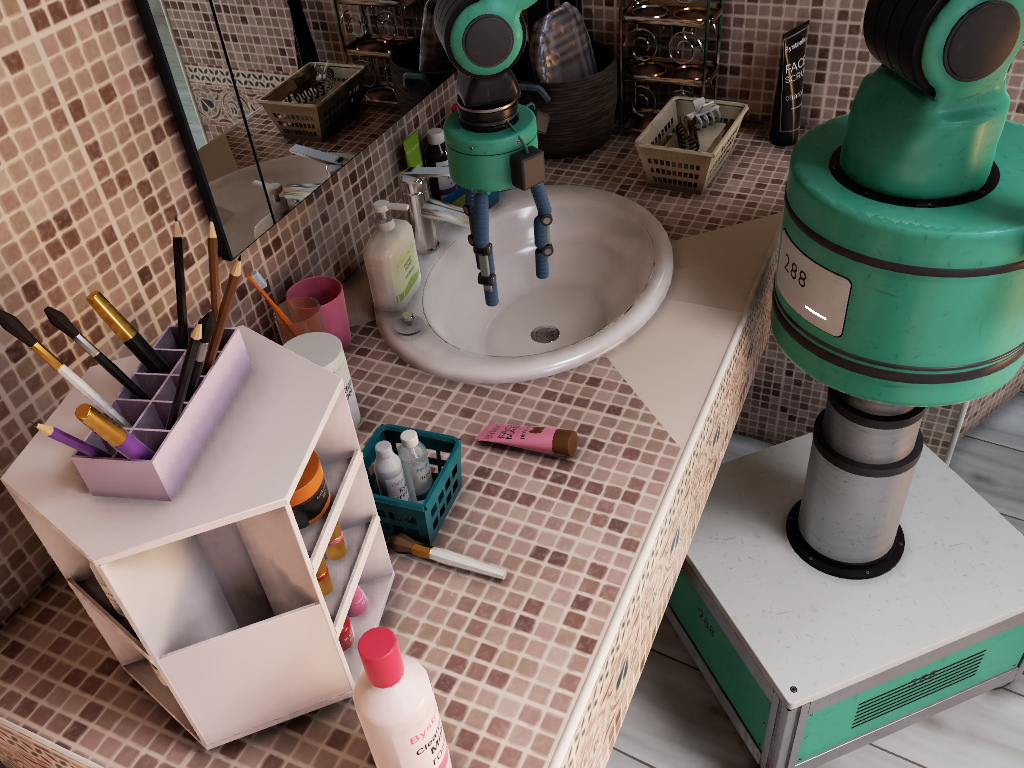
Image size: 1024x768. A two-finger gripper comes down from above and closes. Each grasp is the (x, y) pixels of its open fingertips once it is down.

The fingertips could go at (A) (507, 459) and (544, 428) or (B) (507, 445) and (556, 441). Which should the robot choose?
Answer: A

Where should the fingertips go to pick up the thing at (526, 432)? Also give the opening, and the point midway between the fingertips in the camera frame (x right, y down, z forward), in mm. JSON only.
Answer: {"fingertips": [[497, 459], [540, 424]], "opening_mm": 79, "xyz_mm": [10, 71, 1107]}

